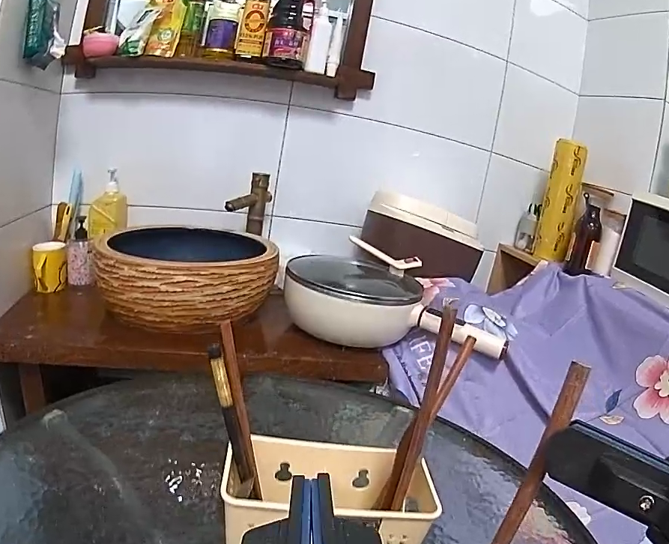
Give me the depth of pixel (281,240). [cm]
I'd say 121.8 centimetres.

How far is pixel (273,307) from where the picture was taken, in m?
1.035 metres from the camera.

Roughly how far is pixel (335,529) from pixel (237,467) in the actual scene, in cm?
Roughly 22.3 centimetres in a straight line.

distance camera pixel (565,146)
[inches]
Roughly 45.1 inches.

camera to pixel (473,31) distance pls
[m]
I'd say 1.170 metres.

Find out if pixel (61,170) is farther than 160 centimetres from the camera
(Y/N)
N

